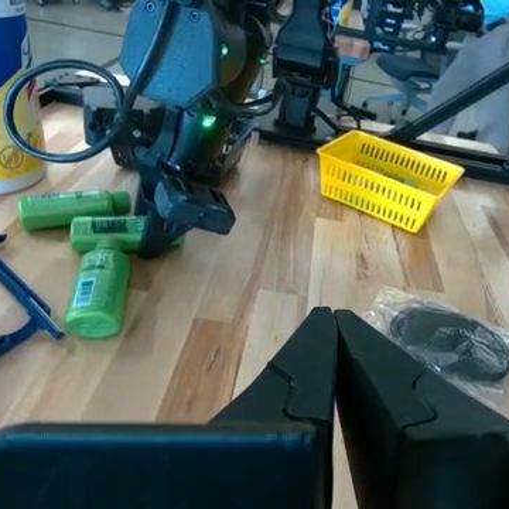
Edge to edge, how wide is the green bottle at 94,323?
A: 1.9 cm B: 0.5 cm C: 3.6 cm D: 1.0 cm
C
So how far away from us is the green bottle at 94,323 in this picture?
A: 56.9 cm B: 17.9 cm C: 31.9 cm
C
